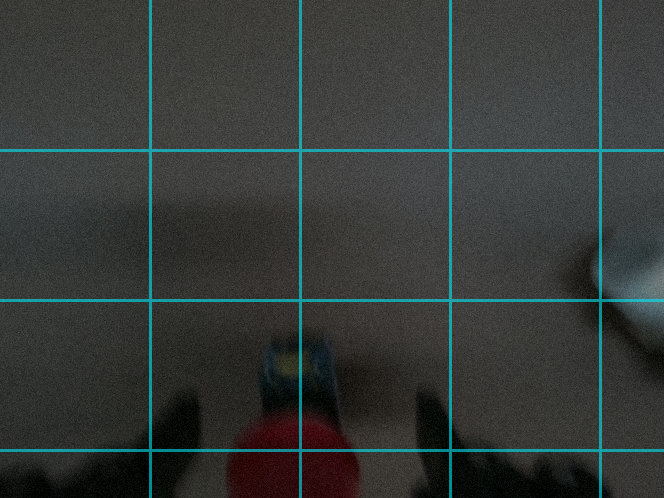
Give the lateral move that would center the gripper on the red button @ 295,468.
Left: 0.1 cm.
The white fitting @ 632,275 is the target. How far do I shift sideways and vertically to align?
Right: 13.0 cm; up: 5.4 cm.
